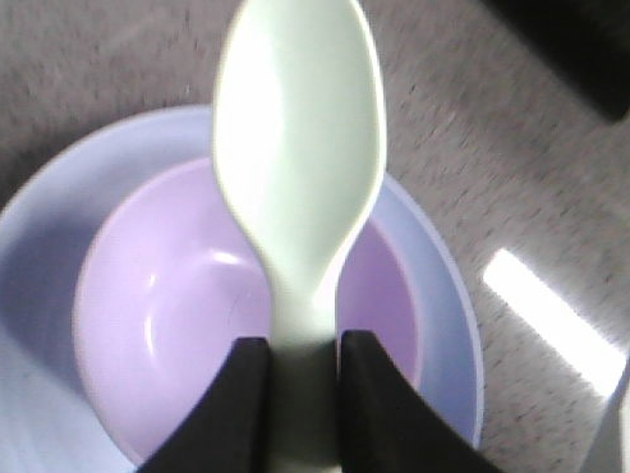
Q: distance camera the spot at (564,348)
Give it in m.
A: about 0.363m
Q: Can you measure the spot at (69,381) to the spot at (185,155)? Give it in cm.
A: about 10.9cm
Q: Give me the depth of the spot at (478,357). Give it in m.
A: about 0.305m
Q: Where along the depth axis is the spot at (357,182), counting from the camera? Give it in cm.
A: about 12.8cm
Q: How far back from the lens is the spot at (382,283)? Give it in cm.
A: about 27.5cm
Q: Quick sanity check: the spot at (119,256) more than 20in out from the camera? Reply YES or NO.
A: NO
